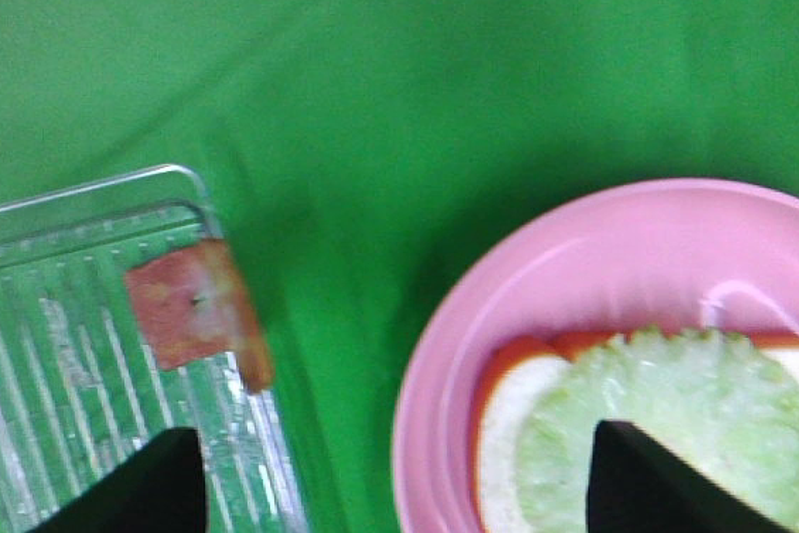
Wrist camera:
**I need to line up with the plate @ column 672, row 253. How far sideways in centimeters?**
right: 10.7 cm

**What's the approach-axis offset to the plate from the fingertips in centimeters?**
approx. 14.9 cm

